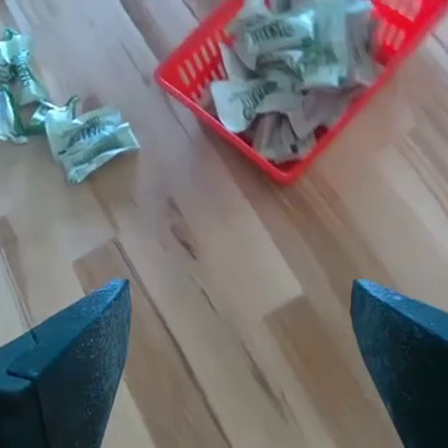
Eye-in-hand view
In the comparison of the red basket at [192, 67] and the smaller wrapper at [4, 123], the gripper's nearest is the red basket.
